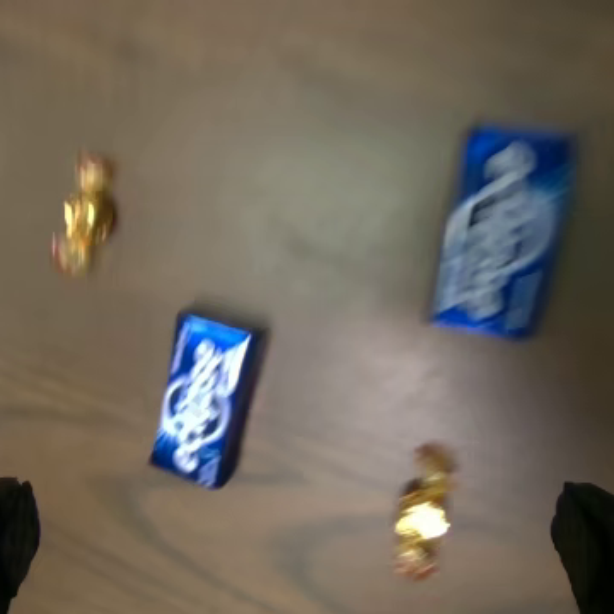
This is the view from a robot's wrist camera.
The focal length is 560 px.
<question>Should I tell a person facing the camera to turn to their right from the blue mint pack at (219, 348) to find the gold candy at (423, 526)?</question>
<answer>no</answer>
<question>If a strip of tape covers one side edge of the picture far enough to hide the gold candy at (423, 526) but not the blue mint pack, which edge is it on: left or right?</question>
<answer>right</answer>
